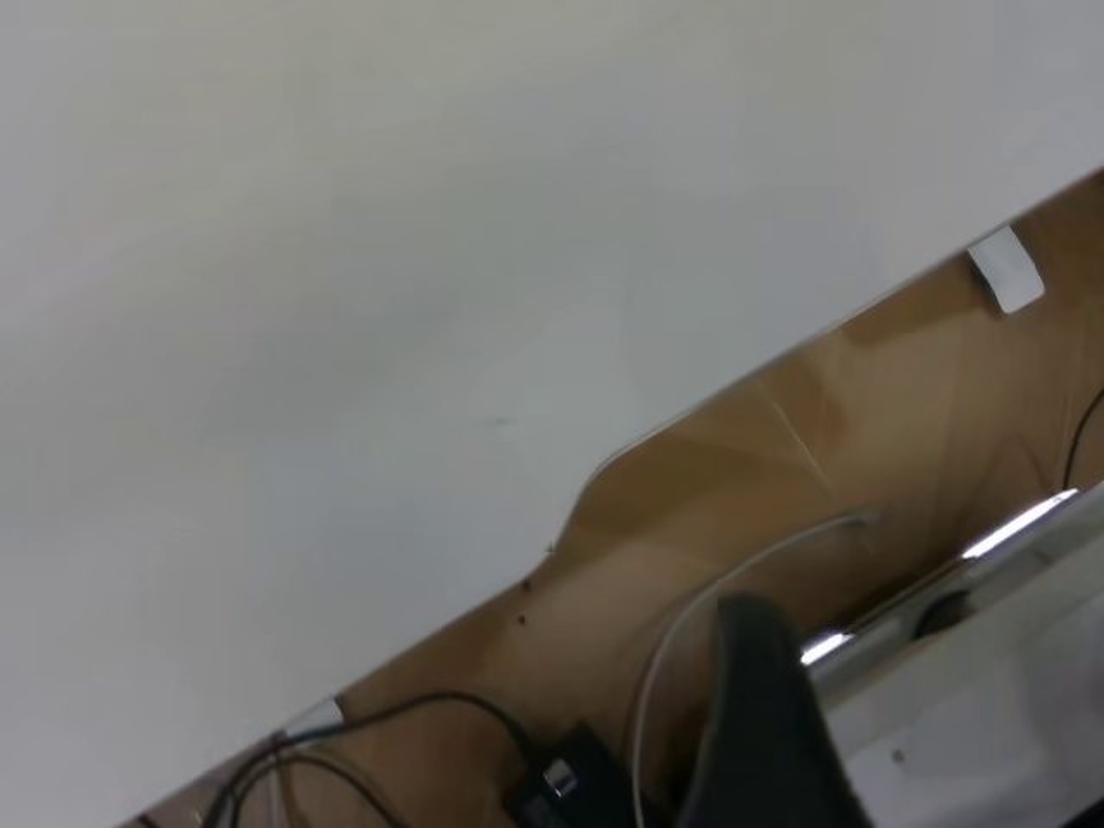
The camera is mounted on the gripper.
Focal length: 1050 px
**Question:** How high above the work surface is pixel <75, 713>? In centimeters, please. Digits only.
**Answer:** 0

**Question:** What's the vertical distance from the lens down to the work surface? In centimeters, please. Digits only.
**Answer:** 45

